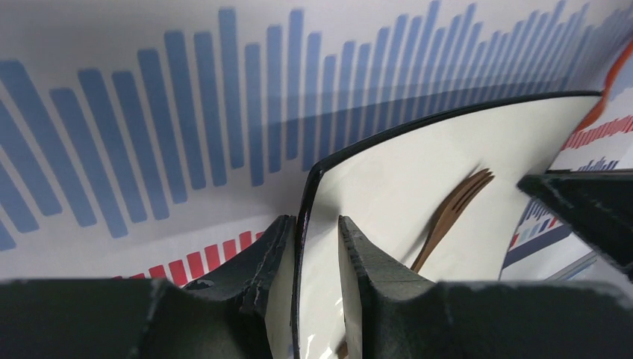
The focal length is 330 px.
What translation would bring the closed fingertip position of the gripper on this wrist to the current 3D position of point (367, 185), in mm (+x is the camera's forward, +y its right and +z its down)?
(6, 24, -17)

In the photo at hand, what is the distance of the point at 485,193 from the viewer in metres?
0.22

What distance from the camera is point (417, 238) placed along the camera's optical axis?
20.3 centimetres

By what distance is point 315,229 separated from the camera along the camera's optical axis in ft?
0.51

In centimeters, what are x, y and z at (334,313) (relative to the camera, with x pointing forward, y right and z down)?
(20.2, 0.8, 8.1)

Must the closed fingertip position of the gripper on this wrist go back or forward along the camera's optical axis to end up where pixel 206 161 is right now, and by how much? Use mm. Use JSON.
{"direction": "back", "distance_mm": 29}

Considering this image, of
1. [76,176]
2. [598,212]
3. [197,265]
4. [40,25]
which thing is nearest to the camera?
[40,25]

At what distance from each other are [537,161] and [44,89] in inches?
10.49

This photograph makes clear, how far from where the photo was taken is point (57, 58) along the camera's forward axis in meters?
0.08

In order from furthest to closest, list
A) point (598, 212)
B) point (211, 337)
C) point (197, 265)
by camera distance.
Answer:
point (598, 212) > point (197, 265) > point (211, 337)

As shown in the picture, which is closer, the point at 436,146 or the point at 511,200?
the point at 436,146

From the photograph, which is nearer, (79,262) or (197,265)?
(79,262)

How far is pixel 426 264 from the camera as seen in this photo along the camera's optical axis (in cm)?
22.8

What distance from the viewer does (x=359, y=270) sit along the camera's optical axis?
0.08 m

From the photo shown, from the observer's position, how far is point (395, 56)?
0.14 m

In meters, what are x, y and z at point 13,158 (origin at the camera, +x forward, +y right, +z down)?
(0.087, -0.084, -0.007)

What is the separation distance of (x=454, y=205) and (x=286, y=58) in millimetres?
141

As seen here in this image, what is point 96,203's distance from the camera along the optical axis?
10.7 centimetres

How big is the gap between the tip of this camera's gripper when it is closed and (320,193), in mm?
15

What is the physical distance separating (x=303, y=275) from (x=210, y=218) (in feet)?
0.19

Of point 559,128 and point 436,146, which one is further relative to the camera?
point 559,128

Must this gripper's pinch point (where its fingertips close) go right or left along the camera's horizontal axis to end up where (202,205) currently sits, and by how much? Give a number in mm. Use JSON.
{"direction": "left", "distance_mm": 47}

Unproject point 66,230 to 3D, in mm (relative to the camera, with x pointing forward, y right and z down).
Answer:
(107, -85, 16)

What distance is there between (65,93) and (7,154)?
0.02 metres

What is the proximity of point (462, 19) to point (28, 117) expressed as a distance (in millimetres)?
165

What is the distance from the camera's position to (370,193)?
16.0cm

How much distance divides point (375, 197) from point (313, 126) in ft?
0.17
